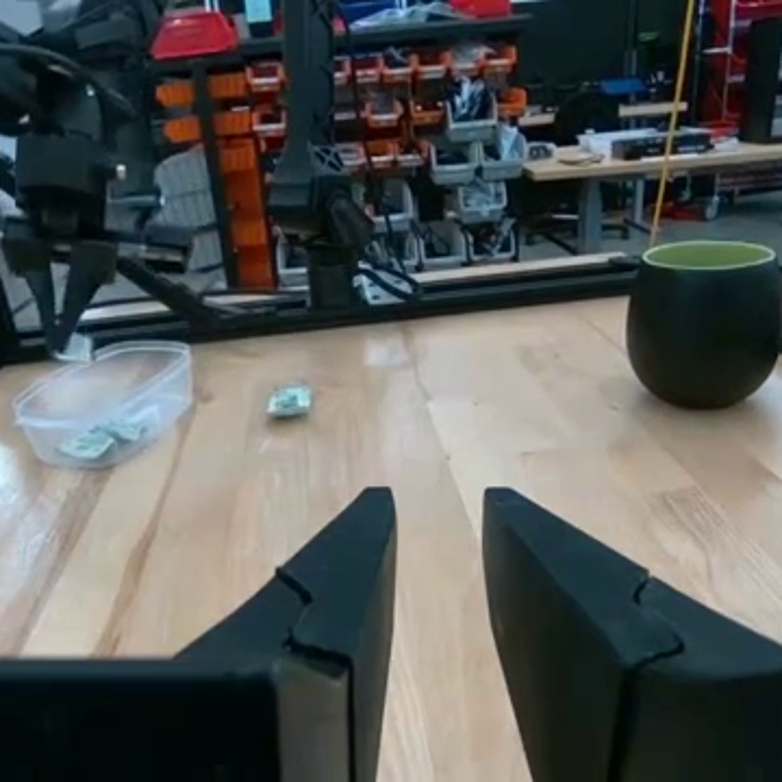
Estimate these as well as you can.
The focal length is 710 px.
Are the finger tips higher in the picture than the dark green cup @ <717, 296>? no
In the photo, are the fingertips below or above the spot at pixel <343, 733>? above
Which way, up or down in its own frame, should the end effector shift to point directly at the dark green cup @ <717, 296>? down
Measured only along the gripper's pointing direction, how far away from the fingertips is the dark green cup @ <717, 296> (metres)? 0.354
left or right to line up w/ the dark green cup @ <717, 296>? right
